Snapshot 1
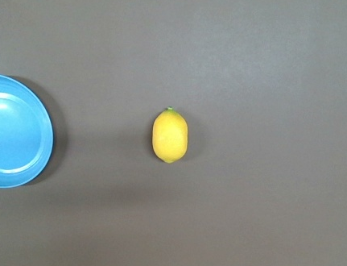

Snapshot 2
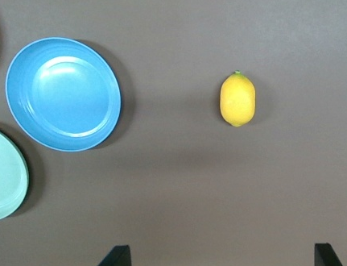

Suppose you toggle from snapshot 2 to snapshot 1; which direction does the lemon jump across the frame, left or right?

Left.

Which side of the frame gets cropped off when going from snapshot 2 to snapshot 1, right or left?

Left.

